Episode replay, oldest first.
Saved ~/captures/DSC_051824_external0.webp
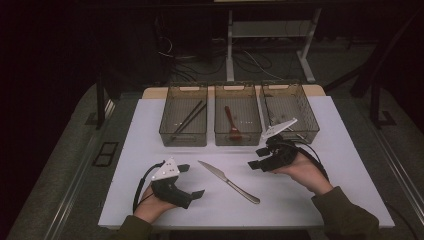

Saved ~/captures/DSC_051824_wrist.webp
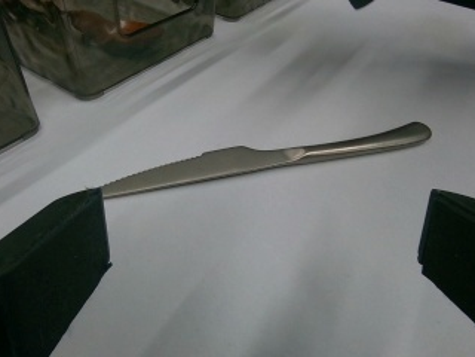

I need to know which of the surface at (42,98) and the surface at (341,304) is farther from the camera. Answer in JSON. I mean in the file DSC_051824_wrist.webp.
{"value": "surface at (42,98)"}
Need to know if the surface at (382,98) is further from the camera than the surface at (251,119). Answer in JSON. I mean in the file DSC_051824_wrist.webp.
{"value": true}
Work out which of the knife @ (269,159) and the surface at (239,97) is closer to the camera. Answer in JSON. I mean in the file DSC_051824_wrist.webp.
{"value": "knife @ (269,159)"}
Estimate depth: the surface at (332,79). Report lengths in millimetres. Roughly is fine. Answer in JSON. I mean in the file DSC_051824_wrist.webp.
{"value_mm": 272}
